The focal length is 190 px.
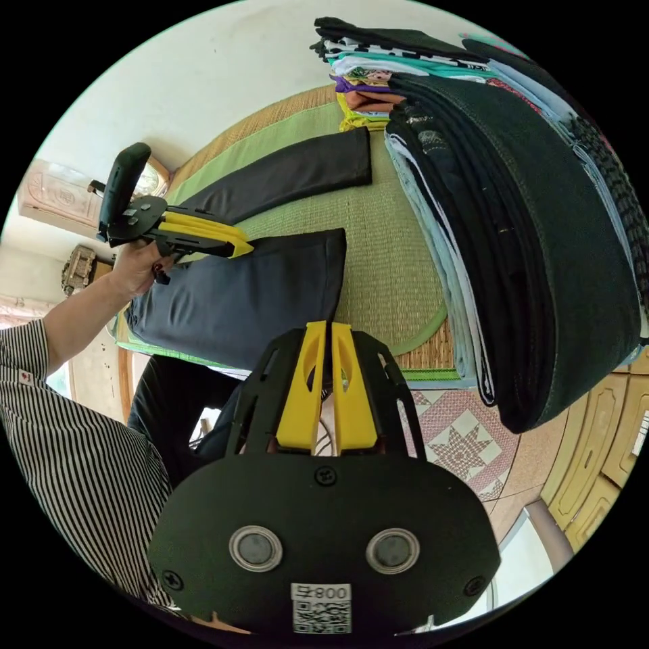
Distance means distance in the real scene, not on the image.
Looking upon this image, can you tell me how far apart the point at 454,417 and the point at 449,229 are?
2.803ft

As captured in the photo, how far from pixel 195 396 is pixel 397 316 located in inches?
26.03

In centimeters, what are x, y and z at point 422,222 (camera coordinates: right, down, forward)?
(14.1, -16.3, 23.8)

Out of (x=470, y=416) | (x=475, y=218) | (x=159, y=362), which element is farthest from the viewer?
(x=470, y=416)

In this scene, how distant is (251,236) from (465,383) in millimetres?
463

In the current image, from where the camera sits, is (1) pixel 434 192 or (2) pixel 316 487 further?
(1) pixel 434 192

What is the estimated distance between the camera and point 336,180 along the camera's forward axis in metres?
0.296

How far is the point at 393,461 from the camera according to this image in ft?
0.157

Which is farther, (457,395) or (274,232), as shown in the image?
(457,395)

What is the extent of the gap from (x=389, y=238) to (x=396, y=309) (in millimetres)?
111

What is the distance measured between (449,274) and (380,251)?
0.355 feet

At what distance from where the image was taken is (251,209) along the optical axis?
373mm

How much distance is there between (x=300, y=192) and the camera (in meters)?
0.324

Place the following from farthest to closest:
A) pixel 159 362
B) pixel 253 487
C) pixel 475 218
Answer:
pixel 159 362 → pixel 475 218 → pixel 253 487

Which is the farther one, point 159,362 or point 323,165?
point 159,362

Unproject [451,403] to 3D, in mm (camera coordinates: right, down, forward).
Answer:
(547, 325, 700)

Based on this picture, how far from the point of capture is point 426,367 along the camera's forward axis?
22.5 cm

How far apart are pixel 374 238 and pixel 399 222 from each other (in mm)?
48

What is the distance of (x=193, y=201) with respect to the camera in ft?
1.675

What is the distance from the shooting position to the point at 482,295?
129 millimetres

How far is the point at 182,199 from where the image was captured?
562 mm

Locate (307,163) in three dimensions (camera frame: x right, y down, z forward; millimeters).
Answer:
(-47, -380, 334)

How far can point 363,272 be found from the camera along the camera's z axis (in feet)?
0.874
